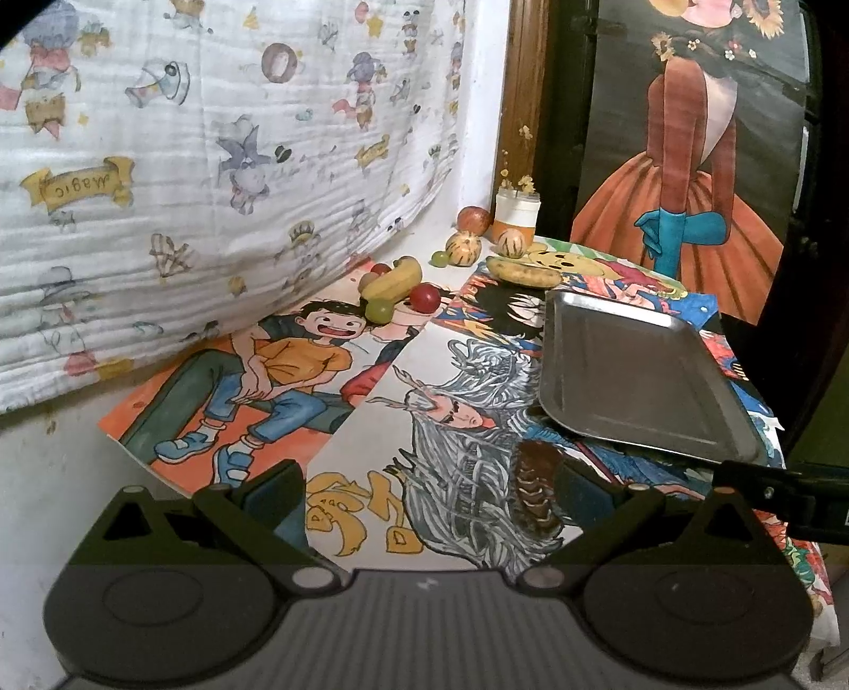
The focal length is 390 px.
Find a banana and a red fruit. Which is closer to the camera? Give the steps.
Banana: at (523, 274), depth ~ 49.4 cm
Red fruit: at (425, 298), depth ~ 39.8 cm
Comparison: 39.8 < 49.4
Answer: red fruit
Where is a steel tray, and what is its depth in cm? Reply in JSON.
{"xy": [629, 374], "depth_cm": 33.3}
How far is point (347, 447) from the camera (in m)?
0.22
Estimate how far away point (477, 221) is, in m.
0.71
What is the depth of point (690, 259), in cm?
81.3
